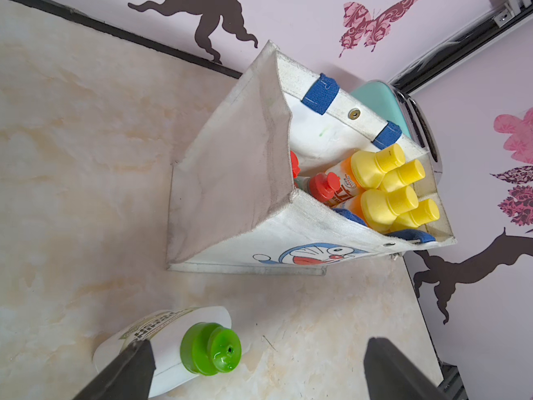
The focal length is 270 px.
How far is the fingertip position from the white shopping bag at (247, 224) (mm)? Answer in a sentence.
The Euclidean distance from the gripper fingertips to the white shopping bag at (247, 224) is 152 mm.

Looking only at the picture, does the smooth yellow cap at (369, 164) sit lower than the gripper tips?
No.

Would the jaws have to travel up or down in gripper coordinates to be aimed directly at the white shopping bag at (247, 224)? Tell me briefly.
It's down in the gripper's frame.

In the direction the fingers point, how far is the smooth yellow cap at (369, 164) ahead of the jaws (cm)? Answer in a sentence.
To be level with the smooth yellow cap at (369, 164), the gripper must still advance 27.9 cm.

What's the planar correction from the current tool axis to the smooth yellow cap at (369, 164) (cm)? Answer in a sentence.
It's 14.9 cm to the right and 3.4 cm down in the gripper's frame.

